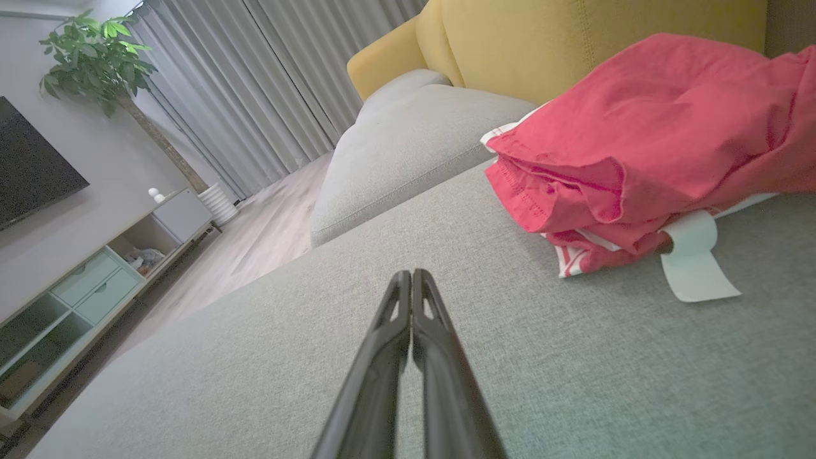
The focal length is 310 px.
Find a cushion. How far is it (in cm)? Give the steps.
Pixel: (406, 148)
Edges: (320, 192), (505, 97)
Span in pixels = √((505 - 320)² + (192 - 97)²) = 208 px
Physical span ≈ 48.4 cm
Depth = focal length × physical span / span in pixels = 310 × 48.4 / 208 = 72.1 cm
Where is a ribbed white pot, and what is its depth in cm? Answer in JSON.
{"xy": [213, 198], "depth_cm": 304.1}
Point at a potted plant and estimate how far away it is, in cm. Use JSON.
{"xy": [100, 72], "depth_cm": 236.6}
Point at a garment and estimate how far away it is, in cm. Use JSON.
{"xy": [678, 134], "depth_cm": 15.5}
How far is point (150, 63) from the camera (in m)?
2.758
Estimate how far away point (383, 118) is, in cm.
106.2
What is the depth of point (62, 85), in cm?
224.7
